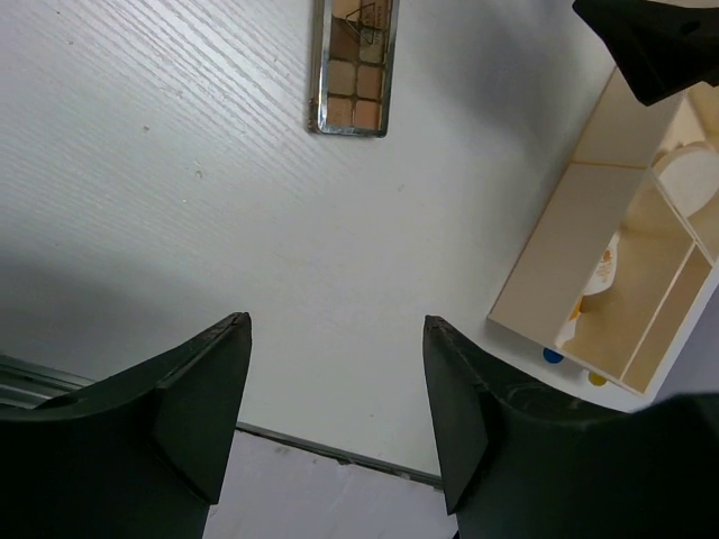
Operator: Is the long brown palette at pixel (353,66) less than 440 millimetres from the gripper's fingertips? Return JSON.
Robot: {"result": true}
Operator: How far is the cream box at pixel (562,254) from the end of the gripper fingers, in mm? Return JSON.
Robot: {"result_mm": 302}
